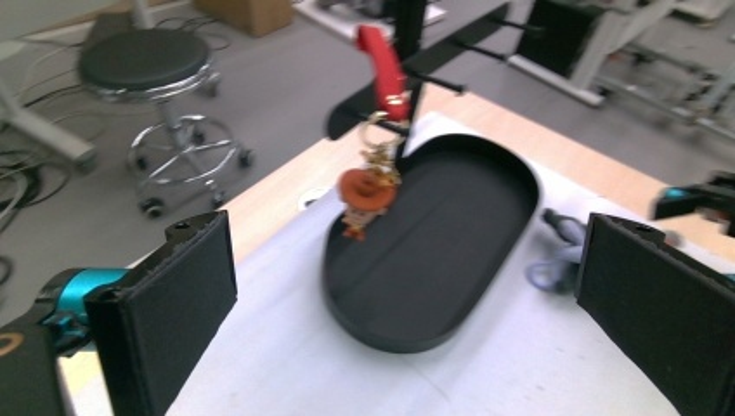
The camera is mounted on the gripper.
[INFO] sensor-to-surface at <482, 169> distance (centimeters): 47.6
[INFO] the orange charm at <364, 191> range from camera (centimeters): 27.3
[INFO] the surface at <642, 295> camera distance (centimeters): 7.8
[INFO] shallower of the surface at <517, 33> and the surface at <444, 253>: surface at <444, 253>
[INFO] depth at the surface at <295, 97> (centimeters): 161.5
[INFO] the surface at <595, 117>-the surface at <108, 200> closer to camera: surface at <108, 200>
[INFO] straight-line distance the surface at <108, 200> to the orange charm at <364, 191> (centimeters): 121.7
